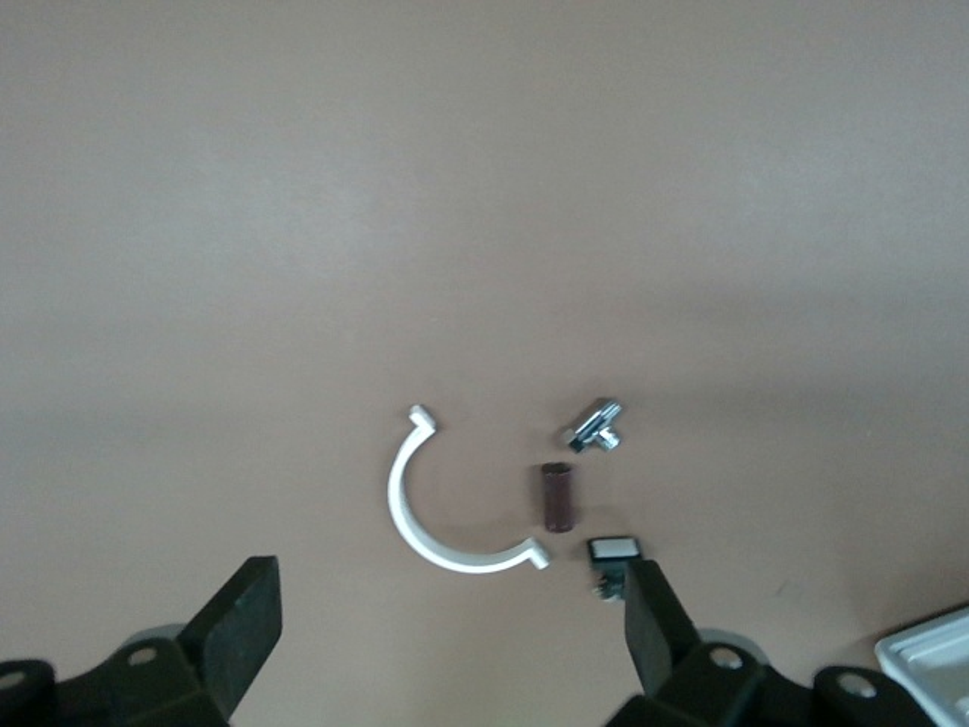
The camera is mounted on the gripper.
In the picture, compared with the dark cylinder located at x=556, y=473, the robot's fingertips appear lower.
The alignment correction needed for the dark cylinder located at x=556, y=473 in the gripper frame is 7.2 cm right and 6.7 cm down.
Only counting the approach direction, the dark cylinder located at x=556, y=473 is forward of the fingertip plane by 37.6 cm.
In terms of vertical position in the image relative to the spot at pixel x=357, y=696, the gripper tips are further up.
